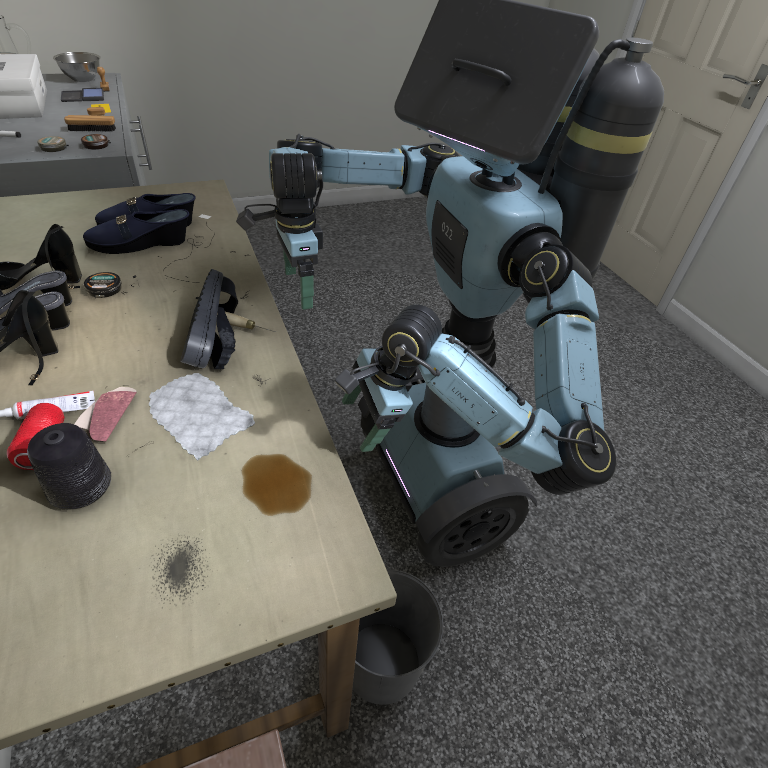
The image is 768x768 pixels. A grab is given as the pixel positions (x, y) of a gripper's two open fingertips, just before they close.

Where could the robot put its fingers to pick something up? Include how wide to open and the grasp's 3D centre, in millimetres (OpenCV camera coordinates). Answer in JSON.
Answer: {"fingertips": [[28, 469], [95, 439]], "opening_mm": 90, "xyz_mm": [-462, 101, 756]}

